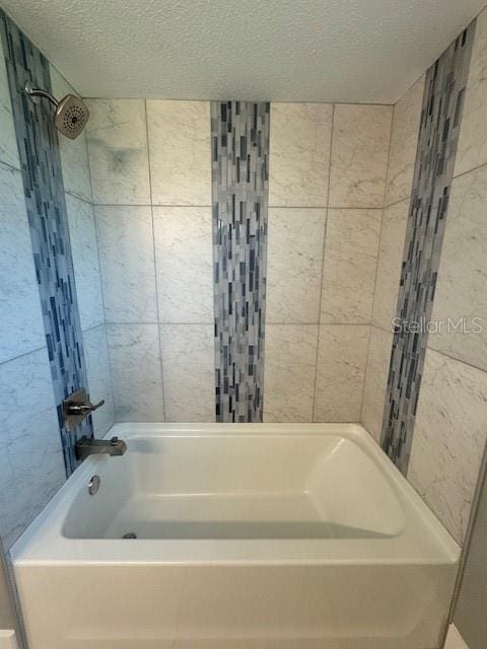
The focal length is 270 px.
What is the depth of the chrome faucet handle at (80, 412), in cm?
103.8
